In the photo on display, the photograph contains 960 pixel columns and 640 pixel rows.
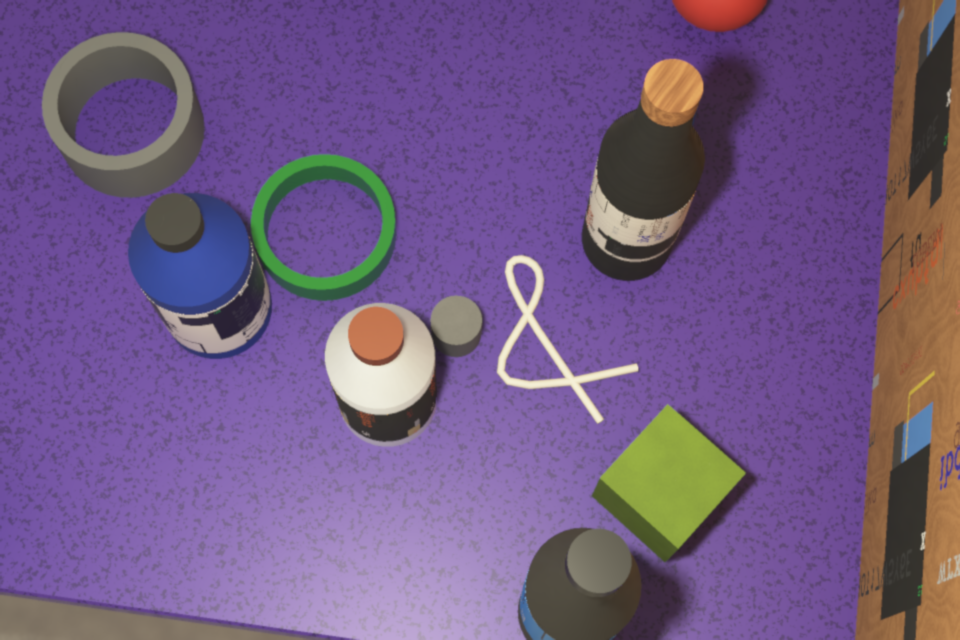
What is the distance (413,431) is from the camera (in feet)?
3.116

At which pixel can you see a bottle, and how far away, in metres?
[383,373], 0.851 metres

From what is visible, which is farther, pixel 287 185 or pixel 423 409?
pixel 287 185

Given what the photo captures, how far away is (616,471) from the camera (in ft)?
2.967

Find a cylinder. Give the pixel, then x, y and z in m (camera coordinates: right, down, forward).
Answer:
[456,326], at (-0.015, 0.004, 0.961)

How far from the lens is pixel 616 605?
777 millimetres

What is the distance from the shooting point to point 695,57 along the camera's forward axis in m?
1.048

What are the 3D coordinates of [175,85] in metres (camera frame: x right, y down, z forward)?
(-0.199, -0.153, 1.009)

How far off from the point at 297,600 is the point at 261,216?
243mm

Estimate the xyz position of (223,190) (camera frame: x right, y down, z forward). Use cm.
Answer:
(-16.9, -8.5, 101.6)

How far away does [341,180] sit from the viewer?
40.07 inches

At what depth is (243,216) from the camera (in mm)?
1011

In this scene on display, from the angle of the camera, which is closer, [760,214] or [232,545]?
[232,545]

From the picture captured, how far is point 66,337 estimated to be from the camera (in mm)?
987

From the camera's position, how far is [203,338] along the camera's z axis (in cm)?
93.7

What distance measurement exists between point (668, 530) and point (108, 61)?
0.470 m

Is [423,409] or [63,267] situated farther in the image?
[63,267]

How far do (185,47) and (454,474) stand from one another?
1.131ft

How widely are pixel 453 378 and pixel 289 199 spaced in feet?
0.532
